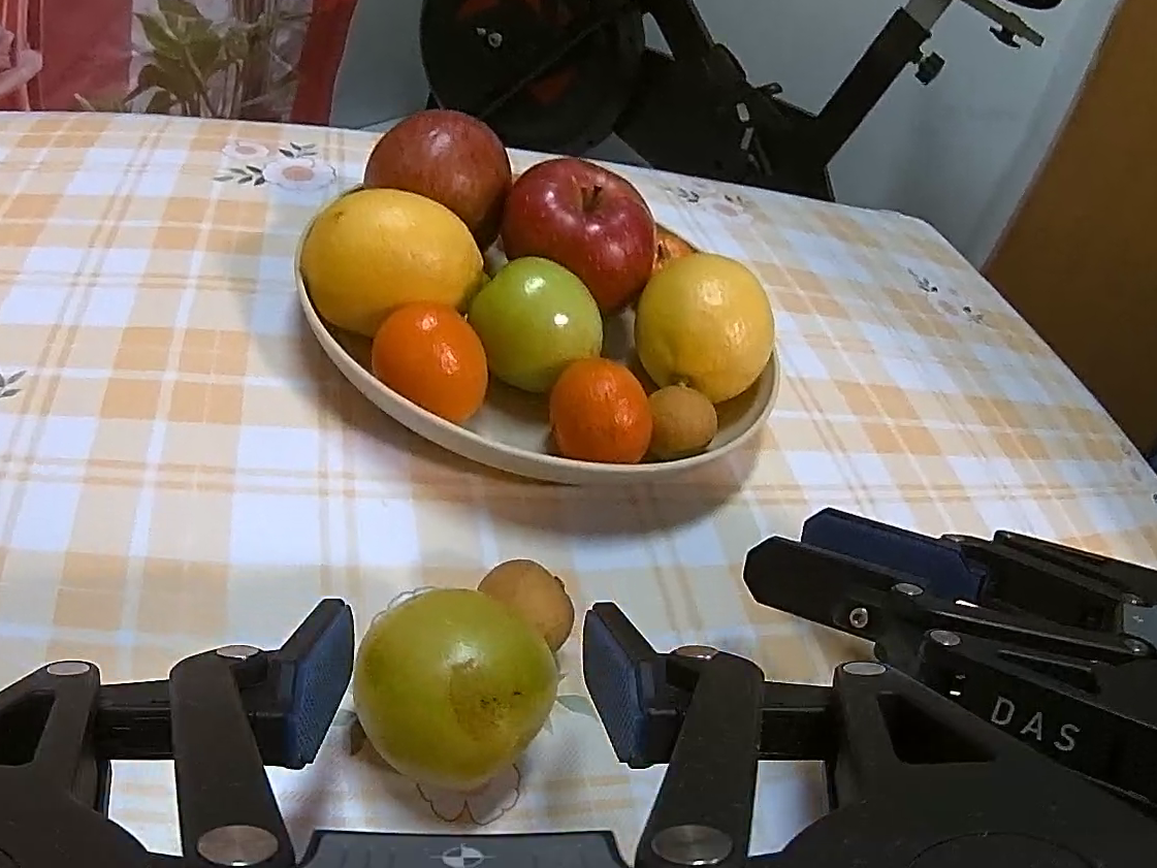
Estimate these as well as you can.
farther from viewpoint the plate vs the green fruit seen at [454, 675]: the plate
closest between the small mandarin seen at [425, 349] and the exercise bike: the small mandarin
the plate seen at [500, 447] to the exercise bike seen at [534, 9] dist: 1237 mm
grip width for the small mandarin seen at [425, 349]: 38 mm
